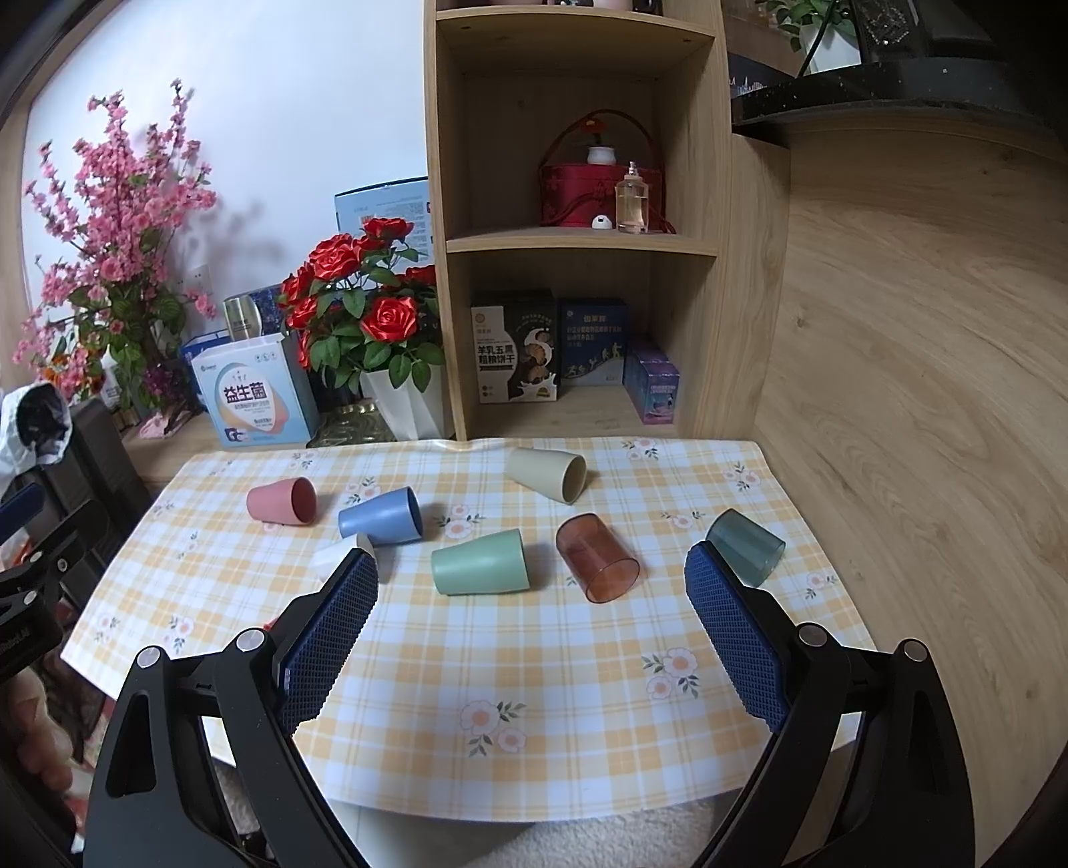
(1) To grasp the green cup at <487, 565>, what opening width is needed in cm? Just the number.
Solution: 6.0
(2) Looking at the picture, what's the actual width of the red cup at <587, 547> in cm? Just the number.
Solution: 6.2
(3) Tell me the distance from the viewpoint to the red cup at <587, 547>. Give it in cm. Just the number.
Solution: 44.3
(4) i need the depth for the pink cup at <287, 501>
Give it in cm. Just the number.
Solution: 51.4
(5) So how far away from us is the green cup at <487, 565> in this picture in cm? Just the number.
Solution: 43.1
